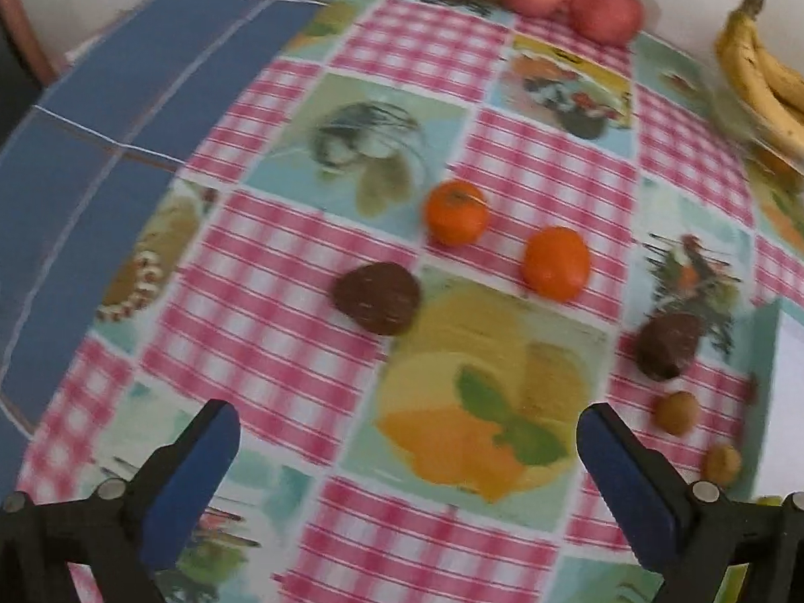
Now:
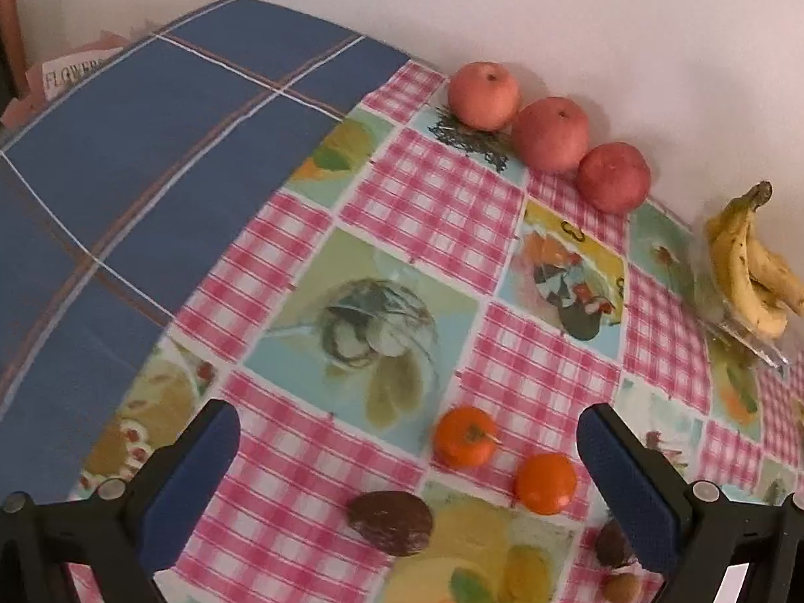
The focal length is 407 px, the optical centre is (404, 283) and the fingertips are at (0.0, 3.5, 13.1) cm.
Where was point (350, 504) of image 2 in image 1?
[337, 287]
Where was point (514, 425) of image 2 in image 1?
[518, 213]
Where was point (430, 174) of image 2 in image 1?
[414, 24]
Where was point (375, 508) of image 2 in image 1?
[357, 278]
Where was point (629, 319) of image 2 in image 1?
[640, 125]
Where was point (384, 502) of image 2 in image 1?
[367, 272]
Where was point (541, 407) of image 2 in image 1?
[548, 197]
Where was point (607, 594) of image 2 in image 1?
[659, 420]
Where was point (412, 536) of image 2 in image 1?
[392, 299]
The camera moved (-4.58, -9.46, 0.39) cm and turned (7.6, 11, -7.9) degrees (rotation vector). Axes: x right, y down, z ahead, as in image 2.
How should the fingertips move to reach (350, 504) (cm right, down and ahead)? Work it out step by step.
Match in image 1: (337, 287)
Lens distortion: too large to triangulate
Depth by eye ≈ 18.5 cm
Right of the camera ≈ -2.8 cm
Down from the camera ≈ 11.3 cm
From the fingertips = (right, down, depth) - fingertips = (-2.8, 11.3, 18.5) - (0.0, 3.5, 13.1) = (-2.8, 7.8, 5.4) cm
Between the fingers? no
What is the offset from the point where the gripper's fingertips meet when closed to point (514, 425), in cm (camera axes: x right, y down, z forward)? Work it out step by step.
Match in image 1: (518, 213)
Lens distortion: too large to triangulate
Depth by eye ≈ 24.2 cm
Right of the camera ≈ 7.0 cm
Down from the camera ≈ 9.1 cm
From the fingertips = (right, down, depth) - fingertips = (7.0, 9.1, 24.2) - (0.0, 3.5, 13.1) = (7.0, 5.6, 11.1) cm
Between the fingers? no
